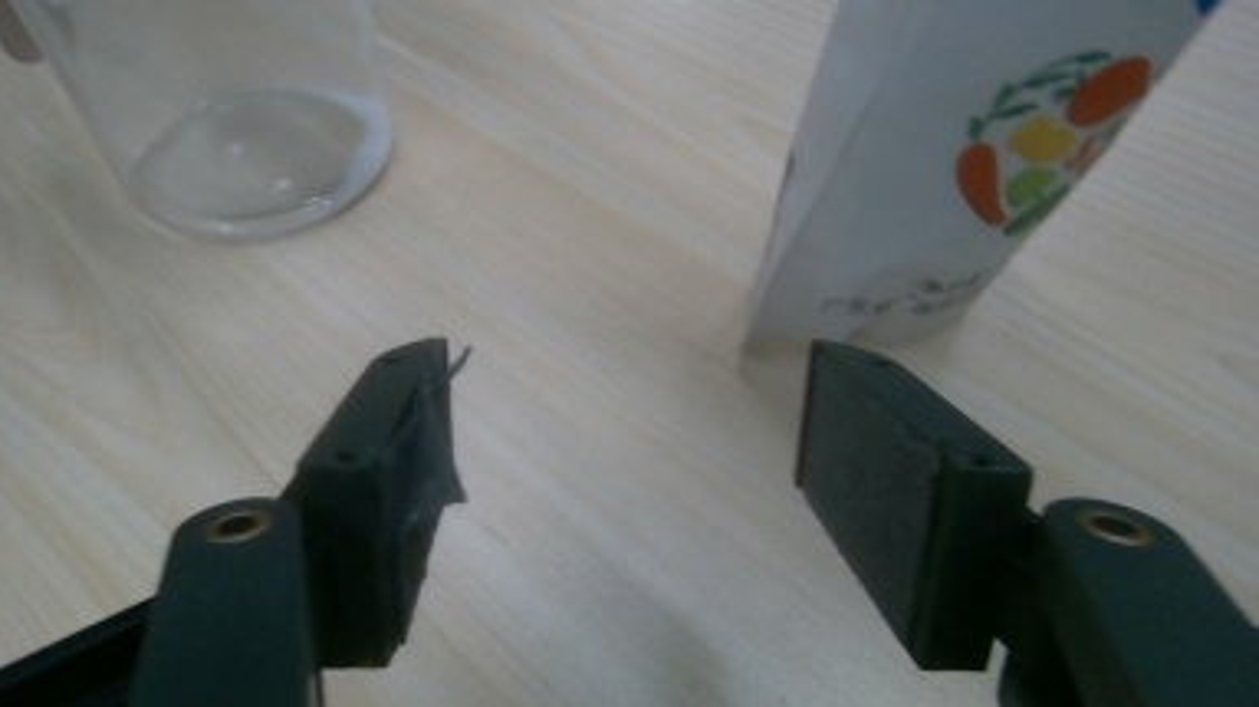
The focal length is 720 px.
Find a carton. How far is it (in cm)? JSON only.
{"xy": [1000, 129], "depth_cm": 12.1}
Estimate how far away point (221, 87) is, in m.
0.162
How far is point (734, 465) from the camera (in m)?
0.161
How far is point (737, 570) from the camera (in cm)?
14.6
